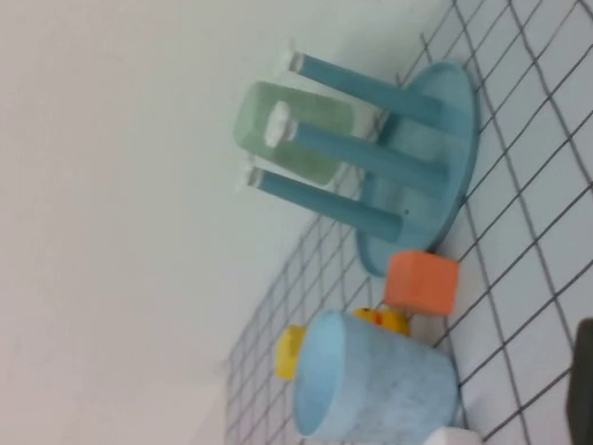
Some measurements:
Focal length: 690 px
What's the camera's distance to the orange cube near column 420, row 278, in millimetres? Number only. 424
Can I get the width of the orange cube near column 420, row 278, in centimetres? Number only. 4.3
